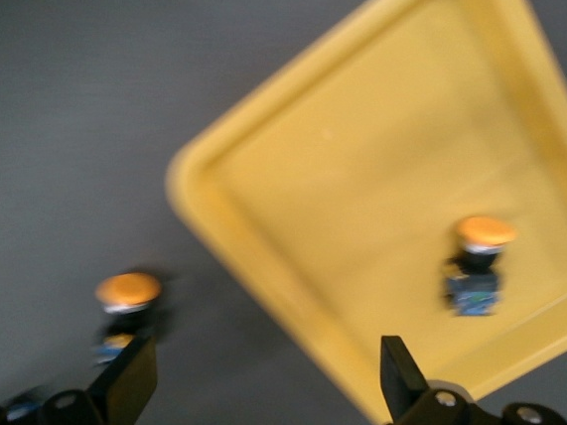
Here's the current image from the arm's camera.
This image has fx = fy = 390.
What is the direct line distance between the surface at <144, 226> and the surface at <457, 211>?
About 10.2 inches.
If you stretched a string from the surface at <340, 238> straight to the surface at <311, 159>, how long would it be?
About 2.8 inches.
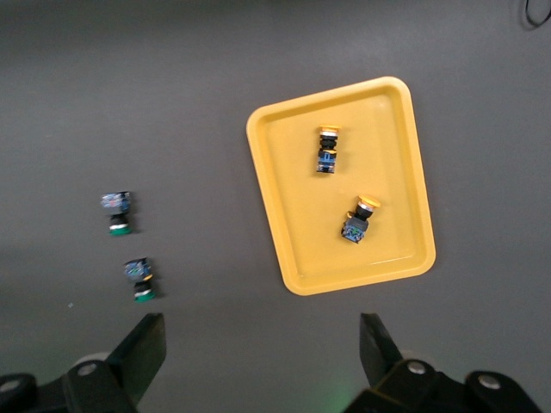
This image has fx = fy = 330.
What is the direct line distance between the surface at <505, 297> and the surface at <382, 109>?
About 15.9 inches.
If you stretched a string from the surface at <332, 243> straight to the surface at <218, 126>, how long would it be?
About 11.5 inches.
